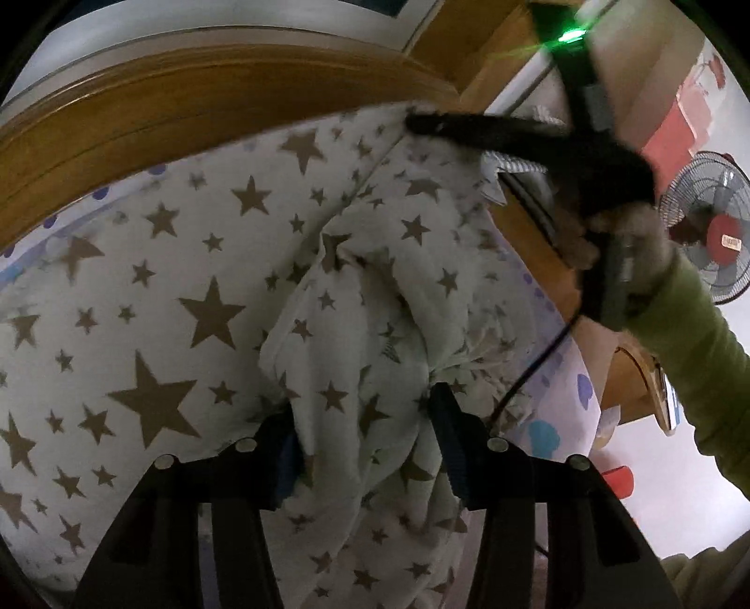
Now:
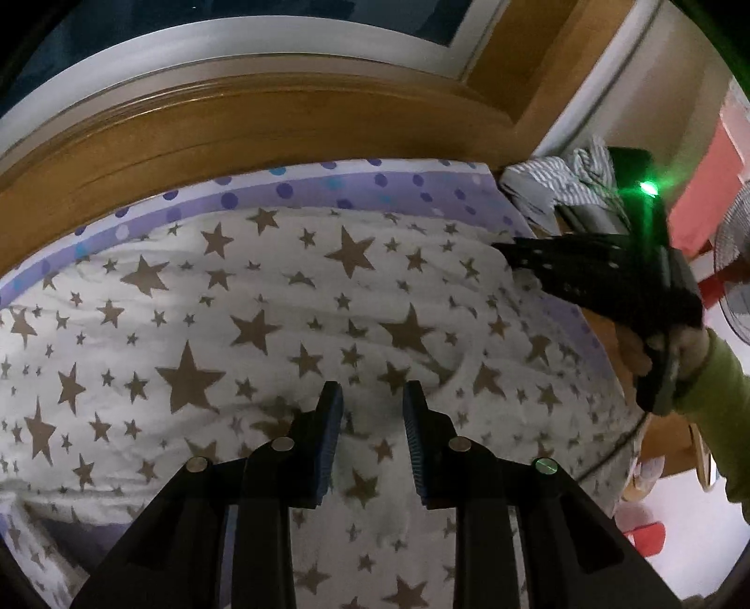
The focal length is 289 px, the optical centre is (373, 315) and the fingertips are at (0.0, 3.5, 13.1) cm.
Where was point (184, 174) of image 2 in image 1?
[114, 168]
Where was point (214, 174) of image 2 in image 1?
[146, 164]
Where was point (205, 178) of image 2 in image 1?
[136, 170]
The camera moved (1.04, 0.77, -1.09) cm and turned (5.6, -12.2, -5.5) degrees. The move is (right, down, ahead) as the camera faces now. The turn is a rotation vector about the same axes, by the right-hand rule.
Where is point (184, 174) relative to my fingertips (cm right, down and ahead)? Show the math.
In image 1: (114, 168)
Lens distortion: too large to triangulate
Depth ≈ 17.4 cm
Right of the camera ≈ -15.1 cm
Down from the camera ≈ -11.3 cm
From the fingertips = (right, down, depth) - fingertips = (-15.1, -11.3, 17.4) - (0.0, 3.5, 13.1) = (-15.1, -14.8, 4.3) cm
Between the fingers? no
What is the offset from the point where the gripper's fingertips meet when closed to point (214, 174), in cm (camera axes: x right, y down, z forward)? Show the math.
In image 1: (146, 164)
Lens distortion: too large to triangulate
Depth ≈ 18.9 cm
Right of the camera ≈ -13.0 cm
Down from the camera ≈ -11.6 cm
From the fingertips = (right, down, depth) - fingertips = (-13.0, -11.6, 18.9) - (0.0, 3.5, 13.1) = (-13.0, -15.1, 5.8) cm
Between the fingers? no
